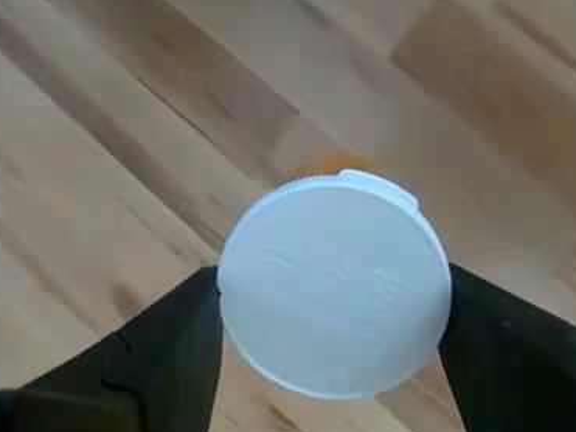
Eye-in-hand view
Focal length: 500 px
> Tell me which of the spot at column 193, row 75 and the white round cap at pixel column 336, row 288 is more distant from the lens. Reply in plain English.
Checking the spot at column 193, row 75 against the white round cap at pixel column 336, row 288, the farther from the camera turns out to be the spot at column 193, row 75.
